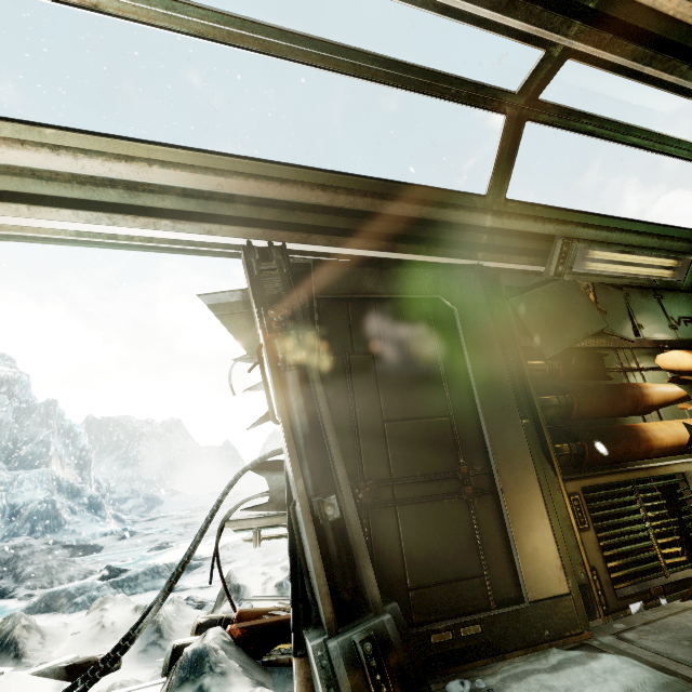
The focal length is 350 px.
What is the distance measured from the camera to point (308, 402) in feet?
6.84

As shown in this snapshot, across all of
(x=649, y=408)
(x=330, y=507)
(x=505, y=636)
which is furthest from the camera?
(x=649, y=408)

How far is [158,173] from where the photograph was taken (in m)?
2.23

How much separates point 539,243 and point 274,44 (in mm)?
2665

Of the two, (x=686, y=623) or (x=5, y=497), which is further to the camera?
(x=5, y=497)

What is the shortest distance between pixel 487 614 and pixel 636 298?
137 inches

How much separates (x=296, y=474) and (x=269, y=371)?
24.3 inches

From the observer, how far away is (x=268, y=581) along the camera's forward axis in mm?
4320

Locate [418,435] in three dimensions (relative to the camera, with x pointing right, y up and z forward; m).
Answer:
(0.50, -0.62, 2.39)

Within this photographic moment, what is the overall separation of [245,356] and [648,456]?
144 inches

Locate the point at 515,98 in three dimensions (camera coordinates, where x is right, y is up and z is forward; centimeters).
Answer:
(129, 188, 263)

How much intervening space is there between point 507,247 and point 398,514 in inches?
97.5

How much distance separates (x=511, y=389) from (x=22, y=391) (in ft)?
179

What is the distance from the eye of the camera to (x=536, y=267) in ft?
11.0

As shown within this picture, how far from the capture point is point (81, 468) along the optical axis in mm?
40156

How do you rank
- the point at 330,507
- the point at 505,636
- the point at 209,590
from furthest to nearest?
the point at 209,590 > the point at 505,636 > the point at 330,507

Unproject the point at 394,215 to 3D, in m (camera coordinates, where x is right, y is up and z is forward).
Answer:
(0.38, 1.04, 2.76)

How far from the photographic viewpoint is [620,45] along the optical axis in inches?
93.1

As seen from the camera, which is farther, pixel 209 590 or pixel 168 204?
pixel 209 590

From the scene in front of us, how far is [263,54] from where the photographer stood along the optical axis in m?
2.14

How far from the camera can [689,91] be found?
273 cm

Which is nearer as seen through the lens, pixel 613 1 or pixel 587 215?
pixel 613 1

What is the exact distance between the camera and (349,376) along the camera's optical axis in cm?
245
